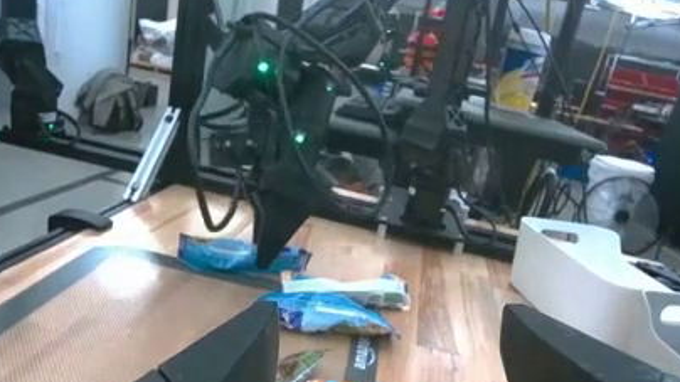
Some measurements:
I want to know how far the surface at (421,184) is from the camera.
0.759 metres

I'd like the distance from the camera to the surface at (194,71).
0.750 metres

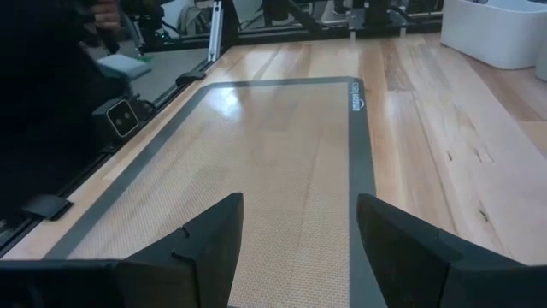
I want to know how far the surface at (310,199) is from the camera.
0.265 metres

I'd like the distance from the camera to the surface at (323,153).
0.318 metres

